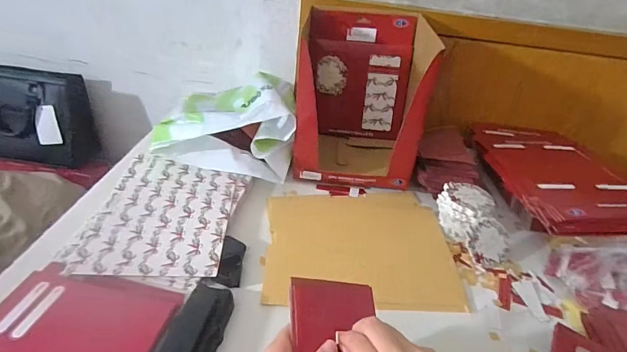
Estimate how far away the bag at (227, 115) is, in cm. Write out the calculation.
Edge pixels: (151, 130), (295, 130)
Real size ≈ 25.8 cm
Apparent size = 295 - 151 = 144 px
Focal length ≈ 380 px
Depth = focal length * real size / apparent size = 380 * 25.8 / 144 = 68.1 cm
